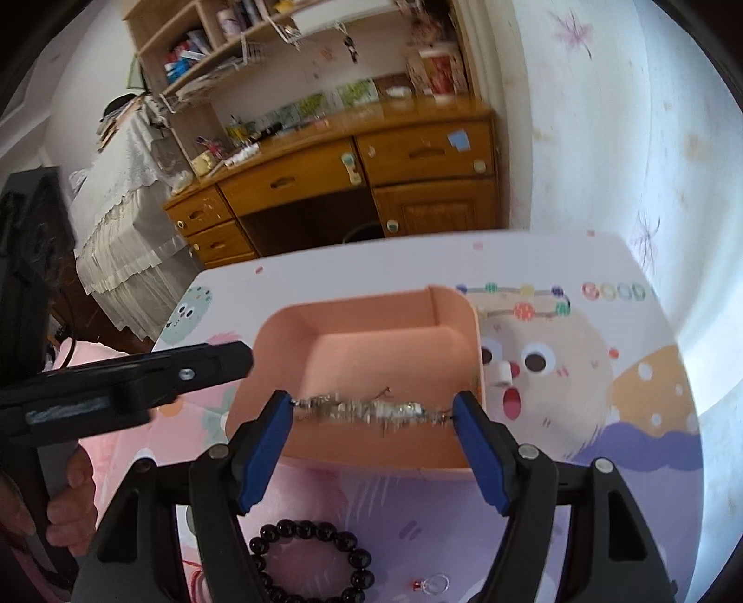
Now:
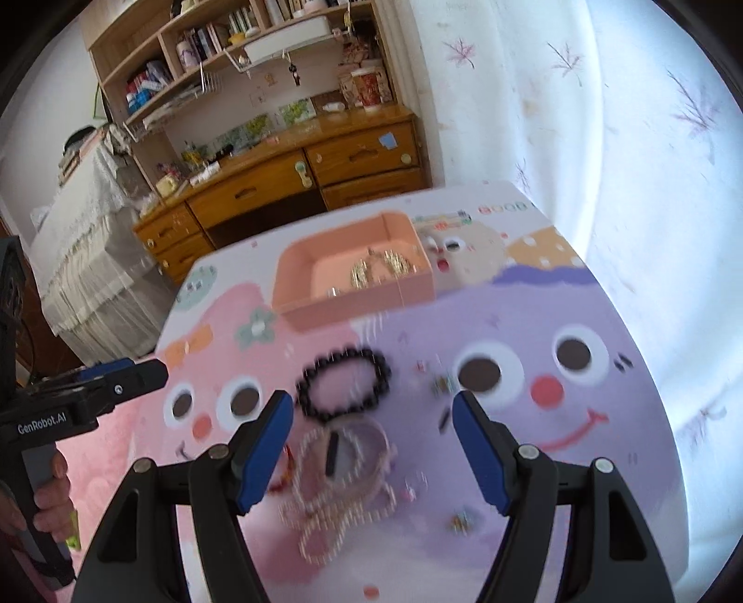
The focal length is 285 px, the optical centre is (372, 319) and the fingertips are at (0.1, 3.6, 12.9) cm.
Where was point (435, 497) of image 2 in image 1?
out of view
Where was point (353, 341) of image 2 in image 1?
[337, 509]
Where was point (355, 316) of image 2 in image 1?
[354, 463]
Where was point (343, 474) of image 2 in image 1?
out of view
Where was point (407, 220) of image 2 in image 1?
[466, 304]
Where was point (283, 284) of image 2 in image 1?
[261, 367]
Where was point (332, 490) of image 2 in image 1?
out of view
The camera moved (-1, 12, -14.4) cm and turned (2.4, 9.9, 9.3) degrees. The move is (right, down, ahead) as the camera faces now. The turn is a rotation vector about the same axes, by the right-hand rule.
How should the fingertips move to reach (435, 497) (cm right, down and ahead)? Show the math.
In image 1: out of view, so can't triangulate
Depth by eye ≈ 18.6 cm
Right of the camera ≈ 4.9 cm
Down from the camera ≈ 13.9 cm
Offset = (right, down, depth) - fingertips = (4.9, 13.9, 18.6) - (0.1, 3.6, 12.9) = (4.8, 10.3, 5.7) cm
Between the fingers? no
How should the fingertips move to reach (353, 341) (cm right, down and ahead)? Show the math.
In image 1: (337, 509)
Lens distortion: too large to triangulate
Depth by eye ≈ 30.0 cm
Right of the camera = (x - centre x) × depth / focal length = (353 - 372) × 30.0 / 285 = -2.0 cm
Down from the camera = (y - centre y) × depth / focal length = (341 - 319) × 30.0 / 285 = 2.3 cm
Offset = (right, down, depth) - fingertips = (-2.0, 2.3, 30.0) - (0.1, 3.6, 12.9) = (-2.1, -1.3, 17.1) cm
Between the fingers? no
